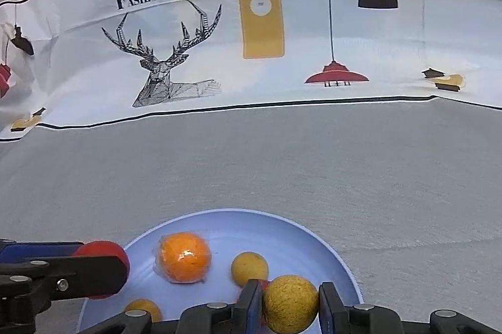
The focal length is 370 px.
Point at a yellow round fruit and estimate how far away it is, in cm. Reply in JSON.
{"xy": [290, 304], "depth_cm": 12.9}
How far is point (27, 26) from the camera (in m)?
0.44
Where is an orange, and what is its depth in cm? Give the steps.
Pixel: (184, 258)
Edges: (183, 231), (183, 283)
Apparent span = 283 - 231 = 52 px
True span ~ 3.8 cm
Depth = focal length * true span / apparent span = 370 * 3.8 / 52 = 27.0 cm
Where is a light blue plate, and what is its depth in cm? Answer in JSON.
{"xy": [315, 247], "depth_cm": 26.6}
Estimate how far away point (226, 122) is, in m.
0.41
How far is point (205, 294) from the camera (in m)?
0.27
